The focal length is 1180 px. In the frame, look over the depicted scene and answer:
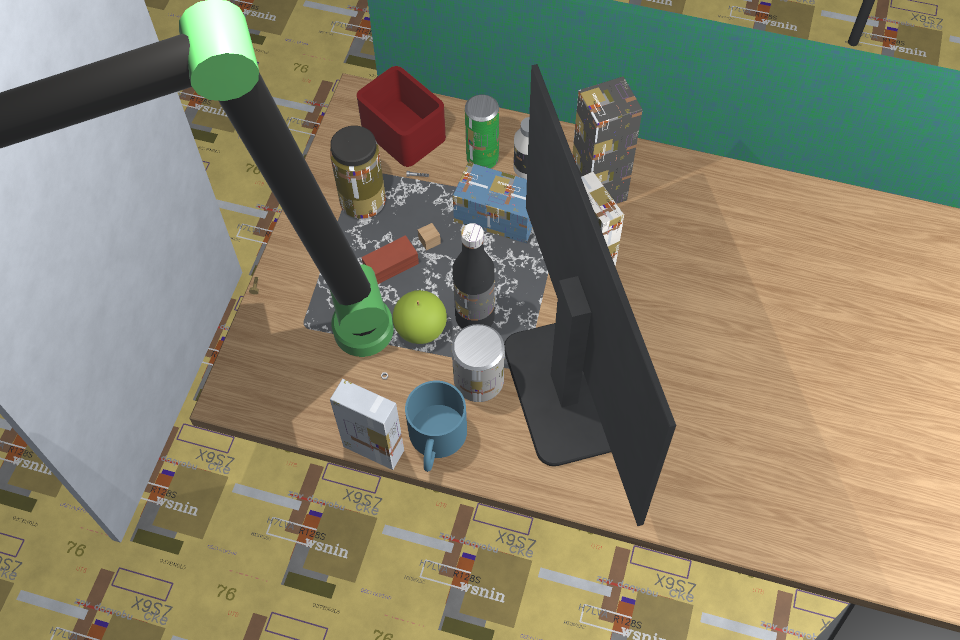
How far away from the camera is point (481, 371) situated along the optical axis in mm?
1632

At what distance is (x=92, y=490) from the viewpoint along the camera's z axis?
7.548ft

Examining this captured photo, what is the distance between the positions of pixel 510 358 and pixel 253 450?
1.04 meters

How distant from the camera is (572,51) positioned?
6.779 feet

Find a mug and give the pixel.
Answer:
[436, 418]

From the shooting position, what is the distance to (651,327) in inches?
70.11

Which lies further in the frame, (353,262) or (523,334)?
(523,334)

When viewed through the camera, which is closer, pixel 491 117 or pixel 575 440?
pixel 575 440

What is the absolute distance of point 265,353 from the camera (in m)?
1.77

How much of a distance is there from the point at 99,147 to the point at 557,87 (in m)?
0.81

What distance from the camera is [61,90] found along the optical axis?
3.868 feet

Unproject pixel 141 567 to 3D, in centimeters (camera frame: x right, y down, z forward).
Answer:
(-71.0, 51.9, 247.2)

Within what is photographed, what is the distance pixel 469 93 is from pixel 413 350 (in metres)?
0.68

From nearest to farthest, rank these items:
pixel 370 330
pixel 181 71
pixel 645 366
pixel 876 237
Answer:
1. pixel 181 71
2. pixel 645 366
3. pixel 370 330
4. pixel 876 237

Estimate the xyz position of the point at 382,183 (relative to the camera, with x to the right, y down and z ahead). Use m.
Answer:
(-0.153, -0.214, 1.845)

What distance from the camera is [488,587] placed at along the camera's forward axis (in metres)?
2.44

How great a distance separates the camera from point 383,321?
1.70m

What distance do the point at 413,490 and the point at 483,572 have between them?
236 mm

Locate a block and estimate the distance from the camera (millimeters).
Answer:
(429,236), 1833 millimeters
